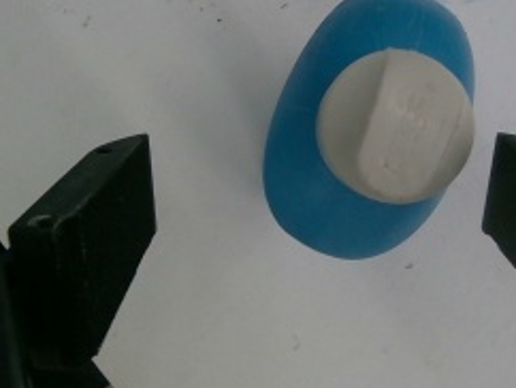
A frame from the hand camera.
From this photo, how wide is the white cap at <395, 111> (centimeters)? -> 3.2
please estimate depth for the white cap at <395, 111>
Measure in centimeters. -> 9.4
